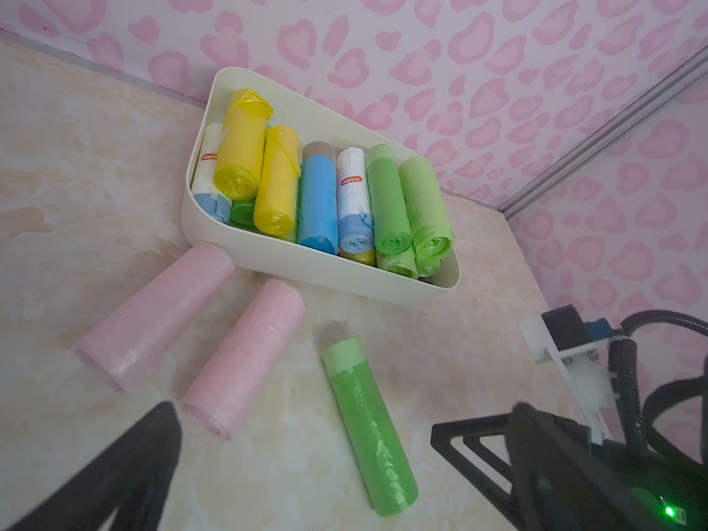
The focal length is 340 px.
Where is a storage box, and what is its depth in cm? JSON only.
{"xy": [264, 254], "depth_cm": 34.5}
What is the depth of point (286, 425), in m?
0.32
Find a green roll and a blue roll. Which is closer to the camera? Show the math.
Green roll: pixel (377, 448), depth ≈ 31.1 cm
Blue roll: pixel (318, 179), depth ≈ 40.5 cm
Depths: 31.1 < 40.5
Closer to the camera: green roll
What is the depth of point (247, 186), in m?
0.36
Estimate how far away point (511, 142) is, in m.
0.69
